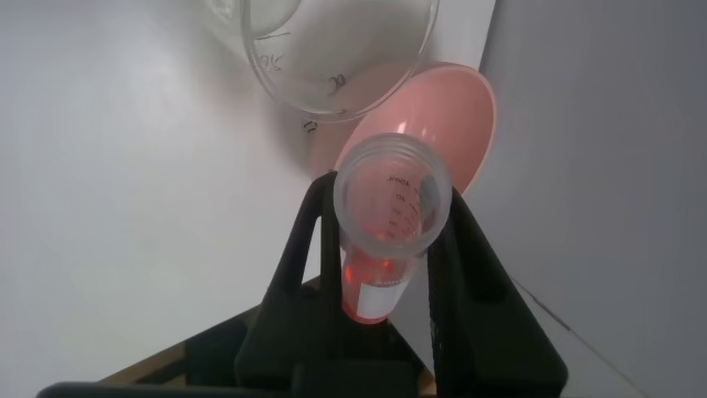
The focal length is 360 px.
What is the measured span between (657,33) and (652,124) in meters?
0.057

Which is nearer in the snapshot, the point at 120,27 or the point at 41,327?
the point at 120,27

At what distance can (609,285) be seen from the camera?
1.024 feet

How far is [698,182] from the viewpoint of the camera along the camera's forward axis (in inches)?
9.08

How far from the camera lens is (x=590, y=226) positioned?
306mm

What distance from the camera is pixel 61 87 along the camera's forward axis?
0.578 ft

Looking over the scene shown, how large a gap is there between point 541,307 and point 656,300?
0.397ft

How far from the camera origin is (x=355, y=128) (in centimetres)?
20.3

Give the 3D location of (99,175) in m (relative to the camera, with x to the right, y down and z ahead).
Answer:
(-0.148, -0.016, 0.210)

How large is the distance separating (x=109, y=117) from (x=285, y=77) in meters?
0.105

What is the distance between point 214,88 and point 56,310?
0.624ft

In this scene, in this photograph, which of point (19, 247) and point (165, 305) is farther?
point (165, 305)

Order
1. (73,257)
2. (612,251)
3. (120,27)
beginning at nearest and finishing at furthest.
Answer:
1. (120,27)
2. (73,257)
3. (612,251)

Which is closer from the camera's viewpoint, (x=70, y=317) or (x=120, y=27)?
(x=120, y=27)

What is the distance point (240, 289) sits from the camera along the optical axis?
33.8cm

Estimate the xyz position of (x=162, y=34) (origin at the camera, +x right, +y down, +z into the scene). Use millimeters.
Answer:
(-99, -88, 186)

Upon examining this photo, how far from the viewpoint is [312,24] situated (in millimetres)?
226

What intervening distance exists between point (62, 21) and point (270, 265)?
23.4 centimetres

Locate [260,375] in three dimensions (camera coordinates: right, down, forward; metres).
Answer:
(-0.017, 0.032, 0.066)

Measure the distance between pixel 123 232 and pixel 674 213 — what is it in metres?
0.380

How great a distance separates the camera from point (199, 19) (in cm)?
19.1

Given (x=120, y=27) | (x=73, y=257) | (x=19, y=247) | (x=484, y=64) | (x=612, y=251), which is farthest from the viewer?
(x=484, y=64)

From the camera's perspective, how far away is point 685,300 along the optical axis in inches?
10.37
